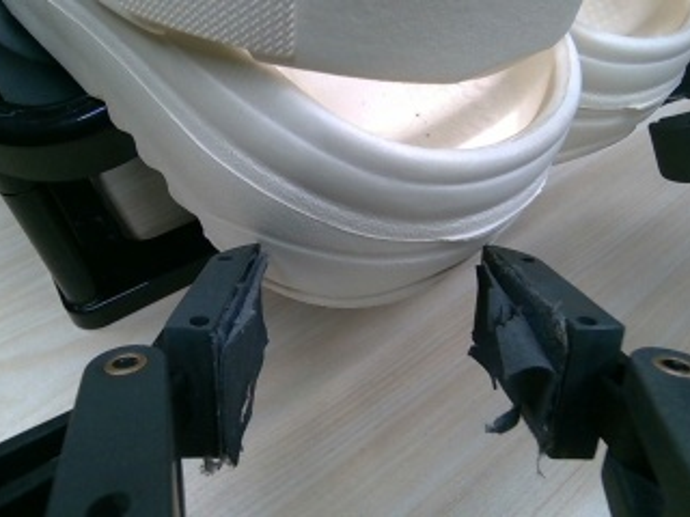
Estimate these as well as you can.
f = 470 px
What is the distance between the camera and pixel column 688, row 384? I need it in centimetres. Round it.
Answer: 6cm, roughly.
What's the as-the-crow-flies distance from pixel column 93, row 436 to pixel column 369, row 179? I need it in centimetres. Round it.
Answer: ~7cm
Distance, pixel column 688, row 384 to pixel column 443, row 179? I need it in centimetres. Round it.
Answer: Looks like 6cm.
